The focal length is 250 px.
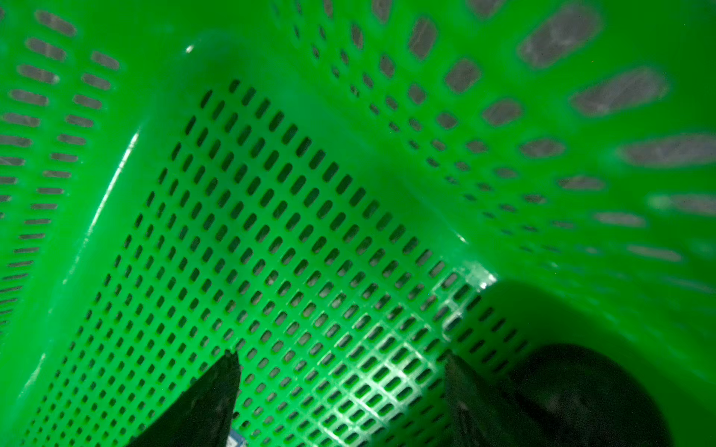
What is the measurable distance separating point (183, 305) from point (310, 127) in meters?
0.105

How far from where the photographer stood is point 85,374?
147mm

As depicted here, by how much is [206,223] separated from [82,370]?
0.121 m

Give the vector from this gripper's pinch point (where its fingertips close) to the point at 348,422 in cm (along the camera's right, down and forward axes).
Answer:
(0.1, 4.2, 3.1)

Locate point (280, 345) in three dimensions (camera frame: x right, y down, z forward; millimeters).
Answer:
(-32, 57, 126)

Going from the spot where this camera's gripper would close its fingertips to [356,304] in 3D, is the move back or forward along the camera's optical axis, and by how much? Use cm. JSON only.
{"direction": "forward", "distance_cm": 2.2}

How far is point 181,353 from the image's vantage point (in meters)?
0.134

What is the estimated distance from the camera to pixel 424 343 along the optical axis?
11.6 cm

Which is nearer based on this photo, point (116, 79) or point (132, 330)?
point (116, 79)

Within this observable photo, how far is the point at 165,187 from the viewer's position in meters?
0.119

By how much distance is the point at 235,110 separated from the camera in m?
0.108

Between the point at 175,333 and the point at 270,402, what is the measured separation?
2.38 inches

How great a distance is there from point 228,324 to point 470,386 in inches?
4.34

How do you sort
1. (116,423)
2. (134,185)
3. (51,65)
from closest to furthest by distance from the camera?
(51,65) → (134,185) → (116,423)

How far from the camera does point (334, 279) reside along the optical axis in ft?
0.379

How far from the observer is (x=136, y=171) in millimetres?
120

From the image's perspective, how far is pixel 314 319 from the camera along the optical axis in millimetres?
120

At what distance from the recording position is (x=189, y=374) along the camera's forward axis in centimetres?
13.6

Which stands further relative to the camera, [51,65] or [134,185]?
[134,185]

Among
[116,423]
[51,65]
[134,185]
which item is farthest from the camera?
[116,423]

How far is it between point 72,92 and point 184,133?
40mm

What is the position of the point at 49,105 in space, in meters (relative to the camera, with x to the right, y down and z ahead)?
(-0.114, -0.043, 0.097)

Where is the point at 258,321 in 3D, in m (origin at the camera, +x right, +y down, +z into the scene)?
(-0.044, 0.046, 0.127)

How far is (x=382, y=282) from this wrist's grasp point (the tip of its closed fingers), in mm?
35

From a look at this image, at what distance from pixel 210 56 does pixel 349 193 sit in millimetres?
79

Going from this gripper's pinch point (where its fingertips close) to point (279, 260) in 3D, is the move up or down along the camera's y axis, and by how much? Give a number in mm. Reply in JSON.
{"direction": "up", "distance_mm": 35}
